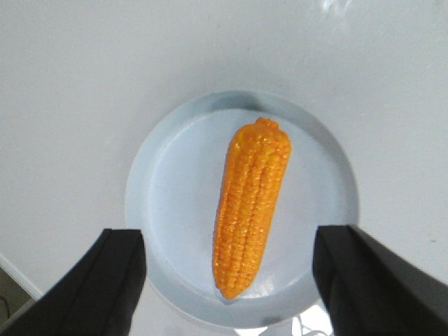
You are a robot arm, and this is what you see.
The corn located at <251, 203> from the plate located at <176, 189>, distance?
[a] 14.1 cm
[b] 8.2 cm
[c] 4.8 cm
[b]
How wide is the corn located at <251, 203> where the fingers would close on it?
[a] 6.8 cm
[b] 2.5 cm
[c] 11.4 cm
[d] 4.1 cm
[d]
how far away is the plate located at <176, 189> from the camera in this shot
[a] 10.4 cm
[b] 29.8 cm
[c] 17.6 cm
[b]
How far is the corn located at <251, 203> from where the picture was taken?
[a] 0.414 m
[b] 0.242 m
[b]
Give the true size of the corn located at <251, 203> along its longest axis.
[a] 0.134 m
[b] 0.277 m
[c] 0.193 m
[a]
